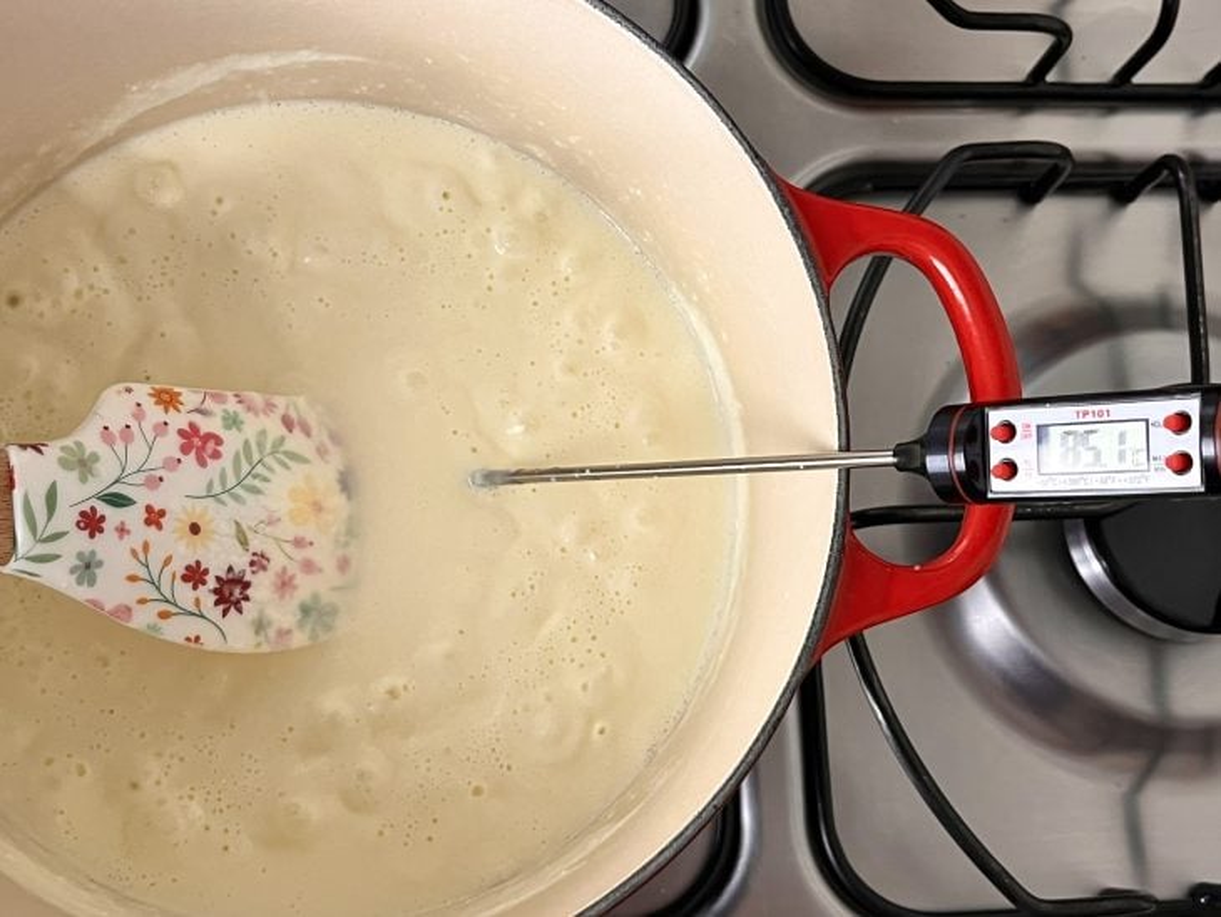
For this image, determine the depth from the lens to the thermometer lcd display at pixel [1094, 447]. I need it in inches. 15.3 inches
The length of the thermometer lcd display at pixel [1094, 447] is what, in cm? 2.3 centimetres
